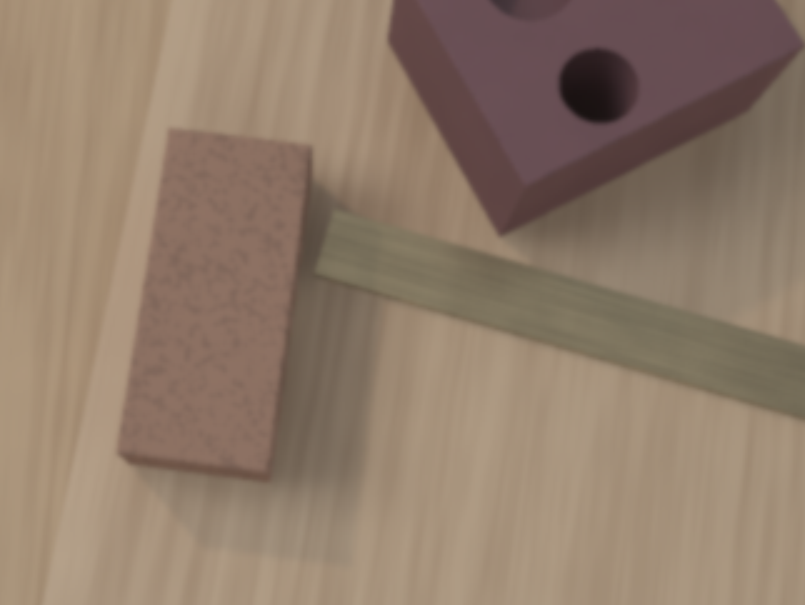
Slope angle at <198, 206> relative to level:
0 degrees
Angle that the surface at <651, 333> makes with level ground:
0 degrees
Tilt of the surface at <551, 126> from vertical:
90 degrees
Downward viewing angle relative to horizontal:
77 degrees
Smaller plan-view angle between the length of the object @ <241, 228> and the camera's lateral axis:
84 degrees
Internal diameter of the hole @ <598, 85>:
2.7 centimetres
